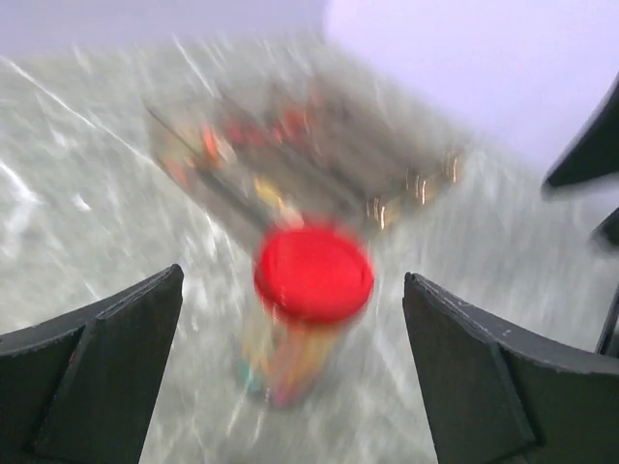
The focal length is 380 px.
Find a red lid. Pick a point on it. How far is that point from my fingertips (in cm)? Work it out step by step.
Where the fingertips would meet: pixel (293, 279), depth ~ 14.9 cm
Red lid: pixel (314, 275), depth ~ 19.1 cm
Forward = object depth - fingertip depth = 19.1 - 14.9 = 4.2 cm
Right of the fingertips ~ 0.9 cm
Down from the fingertips ~ 0.3 cm
Distance = sqrt(forward**2 + right**2 + down**2) = sqrt(4.2**2 + 0.9**2 + 0.3**2) = 4.3 cm
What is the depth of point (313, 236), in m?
0.209
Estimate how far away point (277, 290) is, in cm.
18.2
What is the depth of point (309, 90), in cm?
62.3
